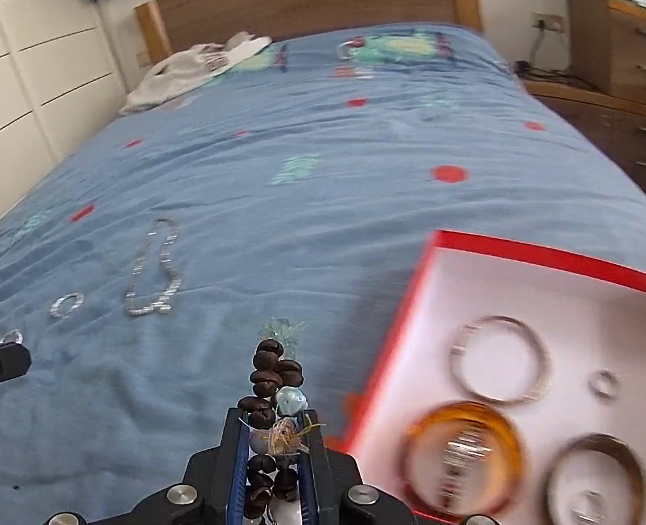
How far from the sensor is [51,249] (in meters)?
0.458

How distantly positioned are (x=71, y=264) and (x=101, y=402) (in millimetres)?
255

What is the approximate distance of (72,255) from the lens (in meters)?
0.434

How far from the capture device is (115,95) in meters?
1.755

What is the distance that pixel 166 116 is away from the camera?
1025mm

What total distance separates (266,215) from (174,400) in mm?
235

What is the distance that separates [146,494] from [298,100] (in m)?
0.827

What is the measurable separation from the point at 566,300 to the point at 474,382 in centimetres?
11.2

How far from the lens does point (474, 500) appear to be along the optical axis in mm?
164

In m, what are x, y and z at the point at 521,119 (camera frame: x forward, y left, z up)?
(0.634, -0.383, 0.283)

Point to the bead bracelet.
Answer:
(273, 376)

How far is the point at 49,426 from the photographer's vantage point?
9.14 inches

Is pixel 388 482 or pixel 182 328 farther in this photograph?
pixel 182 328

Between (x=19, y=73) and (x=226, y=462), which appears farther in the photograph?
(x=19, y=73)

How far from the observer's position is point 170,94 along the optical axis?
125.6 centimetres

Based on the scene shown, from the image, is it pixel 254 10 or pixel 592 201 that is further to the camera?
pixel 254 10

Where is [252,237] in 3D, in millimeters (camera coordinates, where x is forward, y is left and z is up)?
(385, 70, 26)

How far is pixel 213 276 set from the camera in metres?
0.343

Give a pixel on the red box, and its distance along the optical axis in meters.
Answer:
(544, 257), 0.259 meters
